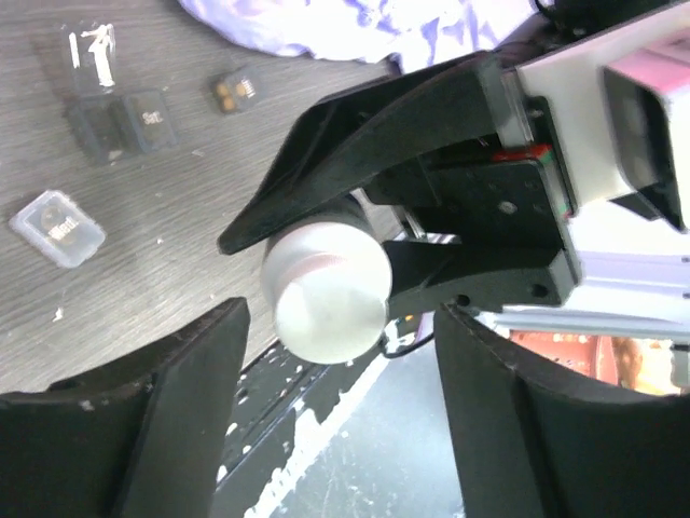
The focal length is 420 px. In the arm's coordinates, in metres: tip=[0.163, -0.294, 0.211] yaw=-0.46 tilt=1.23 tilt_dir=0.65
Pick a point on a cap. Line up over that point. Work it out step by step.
Cap: pixel (327, 274)
Going straight down, the gripper lands at: (338, 309)
Error right in the picture ≈ -0.013 m
Error up in the picture ≈ 0.011 m
Picture right, in the arm's axes = (cos(yaw), sin(yaw)) = (cos(-0.46), sin(-0.46)) = (0.896, -0.444)
Picture up, in the arm's axes = (-sin(yaw), cos(yaw)) = (0.444, 0.896)
Move = error right * picture right + error up * picture up = -0.013 * (0.896, -0.444) + 0.011 * (0.444, 0.896) = (-0.007, 0.016) m
Target = tip + move = (0.163, -0.294) + (-0.007, 0.016) = (0.156, -0.278) m
Distance to move = sqrt((-0.007)^2 + 0.016^2) = 0.017 m
Lined up to begin with (within 0.02 m)? 0.017 < 0.02, so yes
